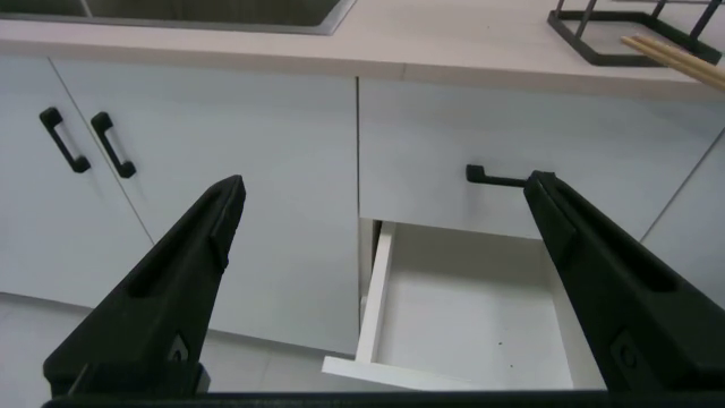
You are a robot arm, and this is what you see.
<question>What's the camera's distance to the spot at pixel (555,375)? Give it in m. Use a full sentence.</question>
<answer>The spot at pixel (555,375) is at a depth of 0.537 m.</answer>
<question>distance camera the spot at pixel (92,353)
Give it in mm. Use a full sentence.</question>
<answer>Looking through the camera, the spot at pixel (92,353) is about 66 mm away.</answer>
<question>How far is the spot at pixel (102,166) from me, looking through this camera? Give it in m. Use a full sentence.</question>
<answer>Looking through the camera, the spot at pixel (102,166) is about 0.548 m away.</answer>
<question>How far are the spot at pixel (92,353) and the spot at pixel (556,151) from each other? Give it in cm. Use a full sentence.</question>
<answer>A straight line from the spot at pixel (92,353) to the spot at pixel (556,151) would be 44.2 cm long.</answer>
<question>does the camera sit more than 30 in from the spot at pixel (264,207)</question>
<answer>no</answer>
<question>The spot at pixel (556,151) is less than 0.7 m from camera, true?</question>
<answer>yes</answer>
